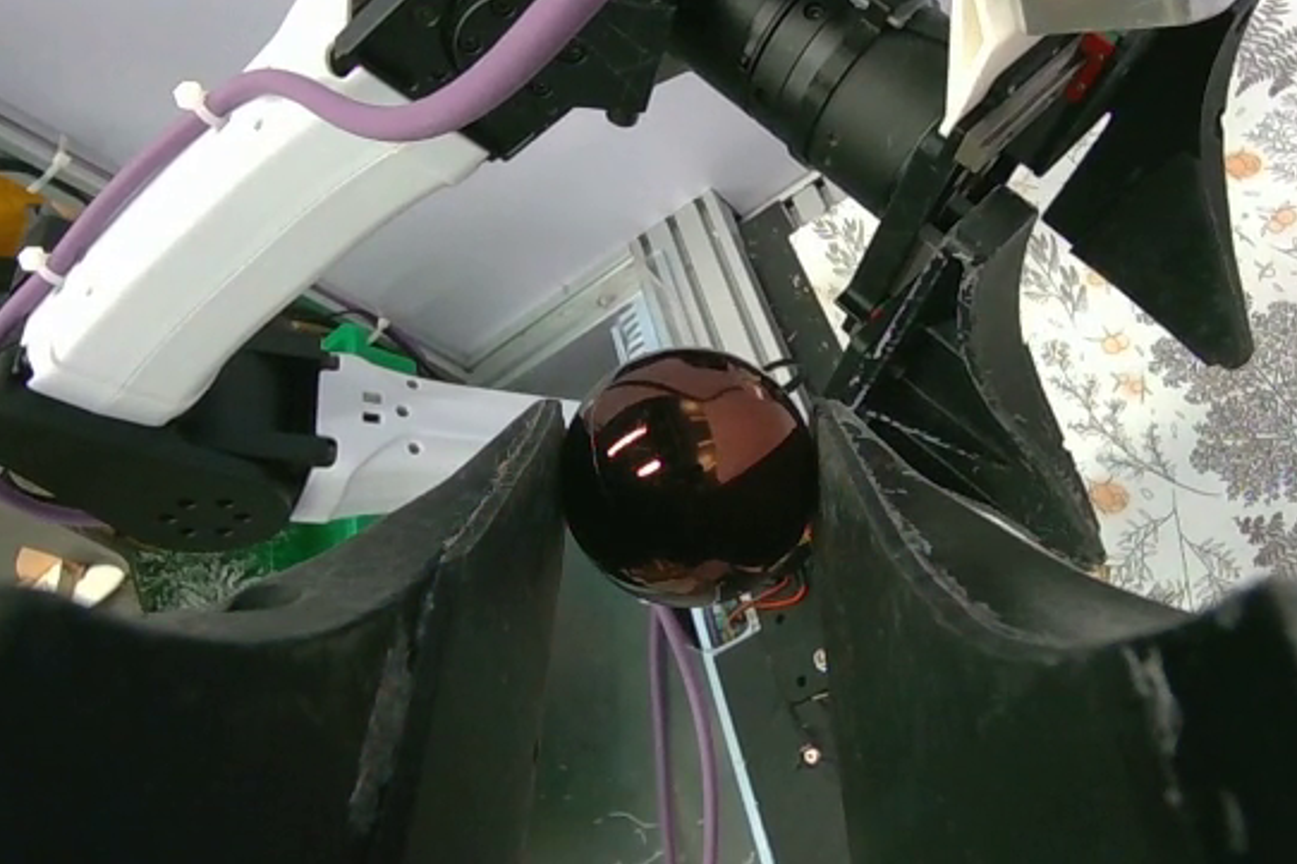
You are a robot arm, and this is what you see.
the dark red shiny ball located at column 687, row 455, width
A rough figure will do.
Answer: Approx. 0.03 m
